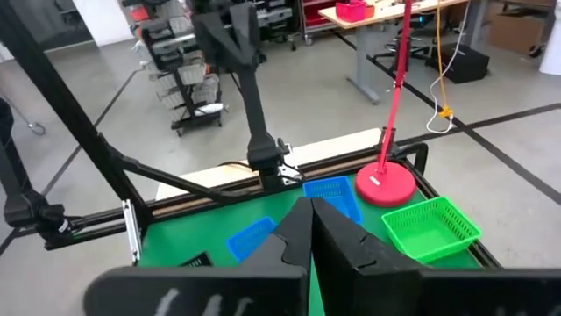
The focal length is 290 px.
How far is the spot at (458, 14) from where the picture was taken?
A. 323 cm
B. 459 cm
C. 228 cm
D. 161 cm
A

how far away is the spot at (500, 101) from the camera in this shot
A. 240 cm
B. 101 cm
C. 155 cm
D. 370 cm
A

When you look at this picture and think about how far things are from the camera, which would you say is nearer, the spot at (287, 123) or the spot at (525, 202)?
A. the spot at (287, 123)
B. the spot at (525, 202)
B

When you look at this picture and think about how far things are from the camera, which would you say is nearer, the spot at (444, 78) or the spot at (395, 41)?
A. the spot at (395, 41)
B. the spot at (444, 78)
B

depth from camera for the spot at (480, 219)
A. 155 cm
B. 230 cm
A

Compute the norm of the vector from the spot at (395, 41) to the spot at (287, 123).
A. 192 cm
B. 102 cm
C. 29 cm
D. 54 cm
A

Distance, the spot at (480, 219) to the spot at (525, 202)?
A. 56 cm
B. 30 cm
B

